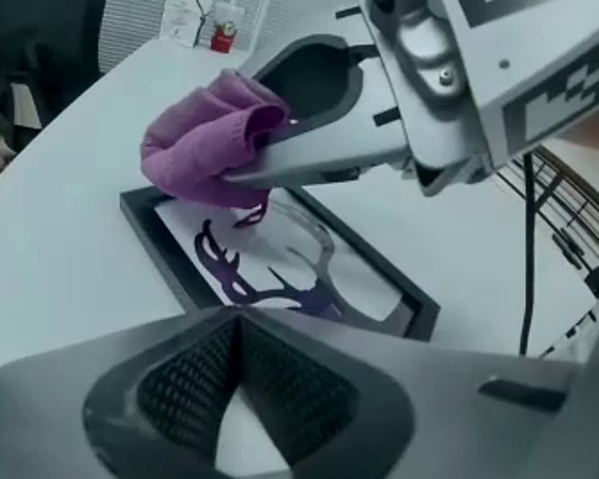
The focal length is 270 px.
What's the depth to the surface at (68,52) (inches)? Answer: 15.4
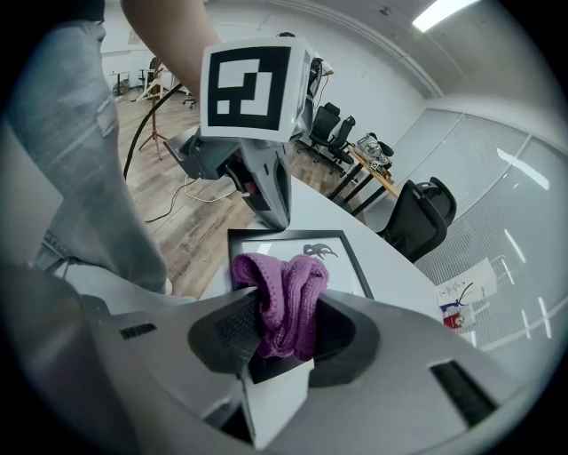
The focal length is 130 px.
What's the depth to the surface at (334,180) (inches)? Answer: 100.1
